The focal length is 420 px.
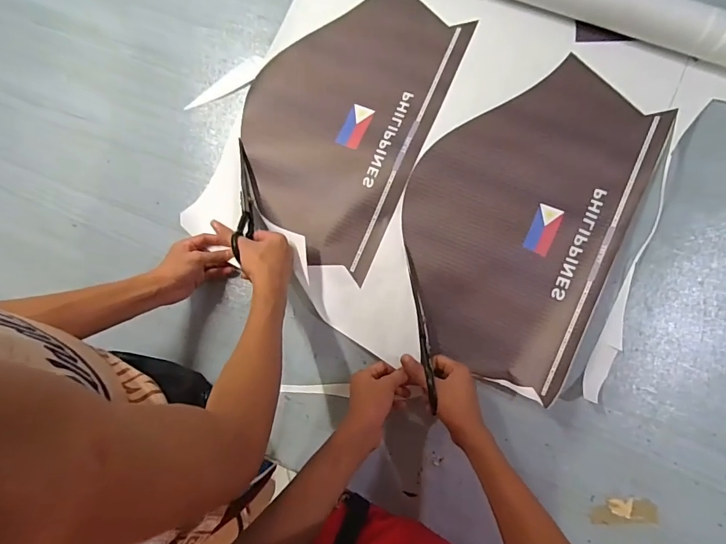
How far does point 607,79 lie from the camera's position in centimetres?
64.7

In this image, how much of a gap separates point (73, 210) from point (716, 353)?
1.033m

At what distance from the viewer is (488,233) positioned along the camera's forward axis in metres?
0.638

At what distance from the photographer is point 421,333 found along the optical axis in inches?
23.11

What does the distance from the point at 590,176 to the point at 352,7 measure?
1.590 feet

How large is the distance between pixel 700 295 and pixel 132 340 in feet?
2.759

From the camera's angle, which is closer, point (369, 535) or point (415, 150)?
point (369, 535)

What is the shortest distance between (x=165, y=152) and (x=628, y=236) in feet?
2.454

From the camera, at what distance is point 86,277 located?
707 mm

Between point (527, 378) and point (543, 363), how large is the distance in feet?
0.103

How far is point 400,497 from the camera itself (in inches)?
23.57

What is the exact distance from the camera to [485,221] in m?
0.641

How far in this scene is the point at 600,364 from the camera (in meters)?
0.590

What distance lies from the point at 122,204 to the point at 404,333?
1.724 ft

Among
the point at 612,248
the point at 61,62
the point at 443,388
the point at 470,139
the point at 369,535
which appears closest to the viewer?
the point at 369,535

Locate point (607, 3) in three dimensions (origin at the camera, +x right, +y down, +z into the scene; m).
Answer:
(0.366, -0.401, 0.628)

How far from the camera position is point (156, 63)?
28.99 inches

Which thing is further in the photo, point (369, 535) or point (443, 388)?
point (443, 388)

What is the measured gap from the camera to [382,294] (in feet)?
2.072

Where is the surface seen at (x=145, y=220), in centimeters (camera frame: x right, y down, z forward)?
(-36.2, -8.5, 71.7)

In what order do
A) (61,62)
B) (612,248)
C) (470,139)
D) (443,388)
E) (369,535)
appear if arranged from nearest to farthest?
(369,535), (443,388), (612,248), (470,139), (61,62)

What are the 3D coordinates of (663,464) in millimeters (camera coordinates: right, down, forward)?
(422, 271, 566)

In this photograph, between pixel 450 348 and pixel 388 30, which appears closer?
pixel 450 348
